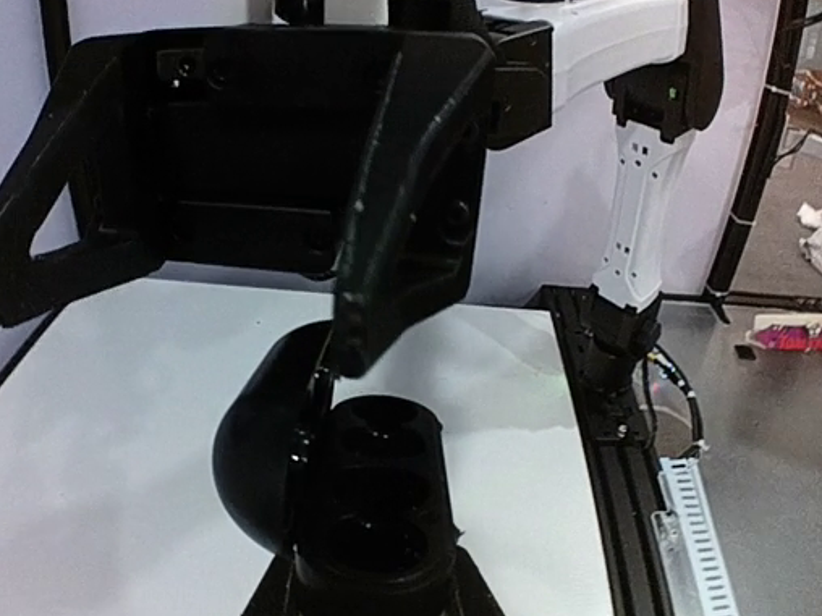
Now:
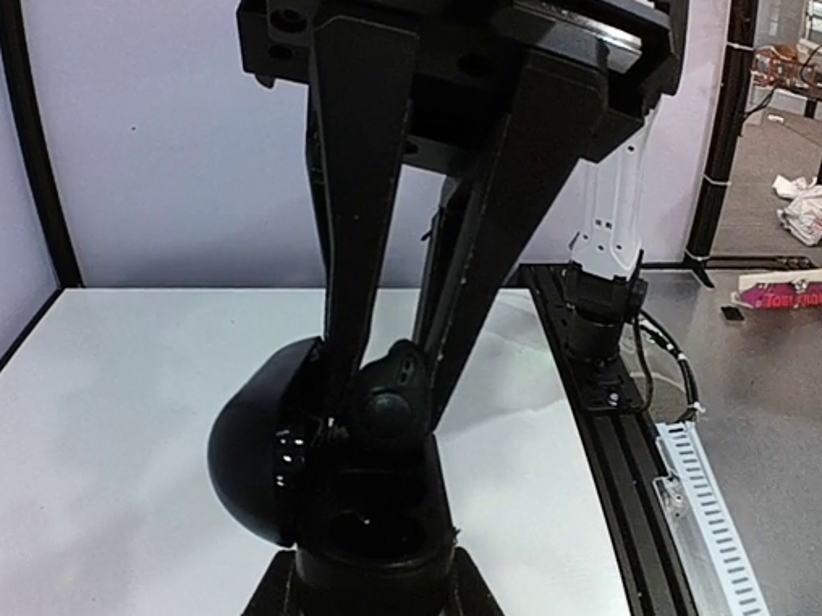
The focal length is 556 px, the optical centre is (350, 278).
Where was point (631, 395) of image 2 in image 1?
[639, 427]
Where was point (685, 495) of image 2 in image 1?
[680, 531]
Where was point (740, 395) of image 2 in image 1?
[744, 435]
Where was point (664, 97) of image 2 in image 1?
[695, 132]
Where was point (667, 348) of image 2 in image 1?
[678, 384]
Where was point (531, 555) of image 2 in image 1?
[529, 575]
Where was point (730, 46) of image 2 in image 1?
[768, 88]
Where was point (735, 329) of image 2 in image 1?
[746, 368]
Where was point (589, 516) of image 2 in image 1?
[587, 543]
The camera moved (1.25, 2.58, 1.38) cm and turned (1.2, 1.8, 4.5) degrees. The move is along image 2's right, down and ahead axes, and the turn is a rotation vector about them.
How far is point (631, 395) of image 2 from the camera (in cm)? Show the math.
Same point in image 1: (639, 427)
Lens distortion: too large to triangulate
Depth by eye ~ 54.9 cm
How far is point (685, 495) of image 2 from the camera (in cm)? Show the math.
Same point in image 1: (680, 531)
Lens distortion: too large to triangulate
Depth by eye ~ 43.2 cm
